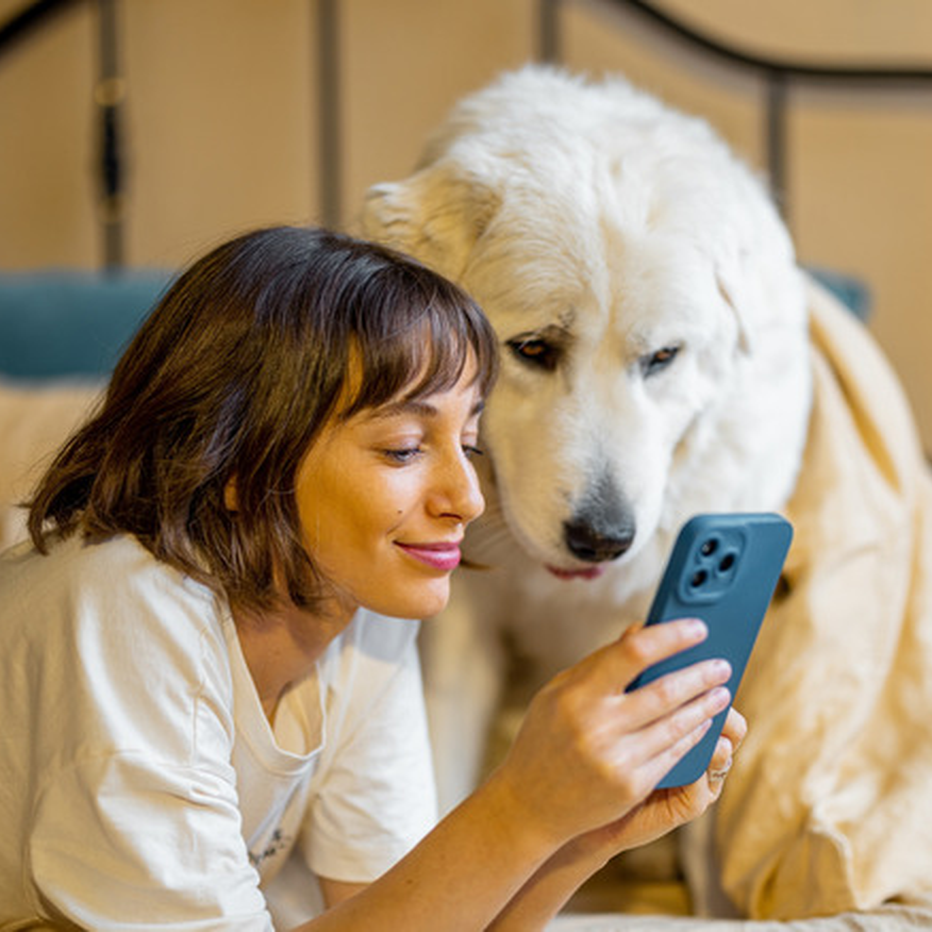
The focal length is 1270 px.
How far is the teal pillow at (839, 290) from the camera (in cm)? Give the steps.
Edge pixels: (805, 267), (868, 321)
Actual size ≈ 13.9 cm
Apparent size = √((868 - 805)² + (321 - 267)²) = 83 px
Depth = focal length × actual size / apparent size = 1270 × 13.9 / 83 = 212.7 cm
